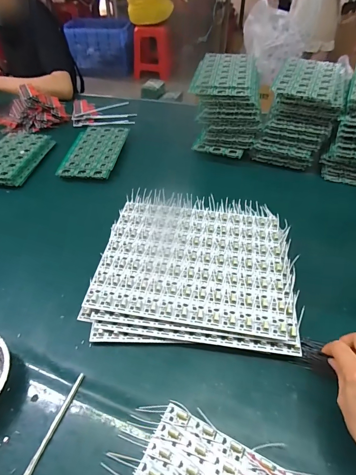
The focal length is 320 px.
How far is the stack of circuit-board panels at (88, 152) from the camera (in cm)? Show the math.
Edges: (56, 174), (129, 129)
Actual size ≈ 22.4 cm
Apparent size = √((129 - 56)² + (174 - 129)²) = 86 px
Depth = focal length × actual size / apparent size = 320 × 22.4 / 86 = 83.3 cm
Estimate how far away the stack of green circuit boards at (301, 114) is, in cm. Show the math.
Edges: (318, 61), (282, 167)
Actual size ≈ 26.4 cm
Apparent size = √((318 - 282)² + (167 - 61)²) = 112 px
Depth = focal length × actual size / apparent size = 320 × 26.4 / 112 = 75.4 cm
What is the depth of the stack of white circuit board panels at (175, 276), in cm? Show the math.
Edges: (78, 315), (301, 315)
Actual size ≈ 38.0 cm
Apparent size = 301 - 78 = 223 px
Depth = focal length × actual size / apparent size = 320 × 38.0 / 223 = 54.5 cm
